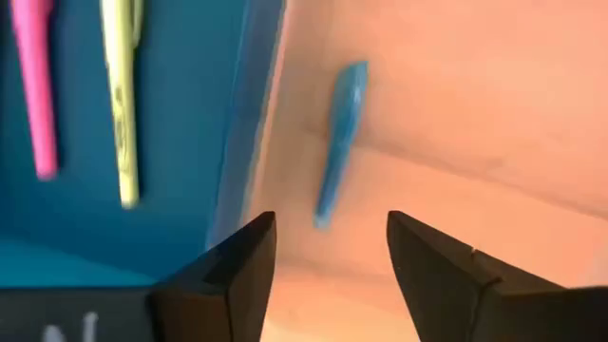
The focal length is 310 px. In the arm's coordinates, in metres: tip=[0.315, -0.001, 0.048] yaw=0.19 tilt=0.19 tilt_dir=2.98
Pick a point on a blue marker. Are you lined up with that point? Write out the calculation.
Blue marker: at (337, 142)
Where the gripper would land: (345, 178)
Error right in the image: about -0.004 m
Error up in the image: about 0.019 m
Image right, in the arm's axes = (cos(yaw), sin(yaw)) = (cos(0.19), sin(0.19)) = (0.982, 0.189)
Image up, in the arm's axes = (-sin(yaw), cos(yaw)) = (-0.189, 0.982)
Move = error right * image right + error up * image up = -0.004 * (0.982, 0.189) + 0.019 * (-0.189, 0.982) = (-0.008, 0.018) m
Target = tip + move = (0.315, -0.001) + (-0.008, 0.018) = (0.307, 0.017) m
Distance to move = sqrt((-0.008)^2 + 0.018^2) = 0.01970 m
Lined up (within 0.02 m)? 0.01970 < 0.02, so yes
